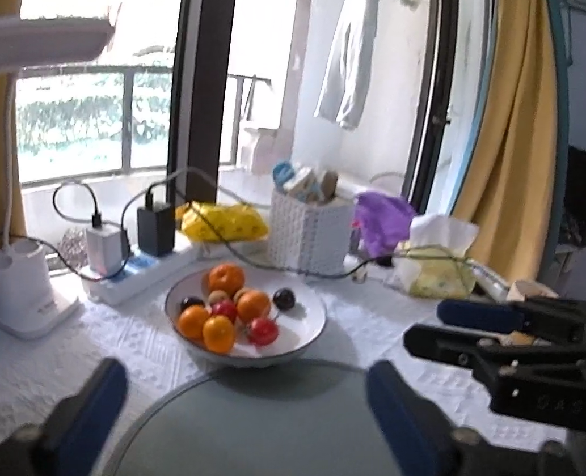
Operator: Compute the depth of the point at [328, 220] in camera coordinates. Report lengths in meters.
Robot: 0.474 meters
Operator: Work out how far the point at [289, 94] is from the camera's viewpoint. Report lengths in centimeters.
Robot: 221.4 centimeters
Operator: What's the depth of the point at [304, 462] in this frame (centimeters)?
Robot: 22.8 centimeters
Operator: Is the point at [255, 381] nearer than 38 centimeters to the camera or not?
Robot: Yes
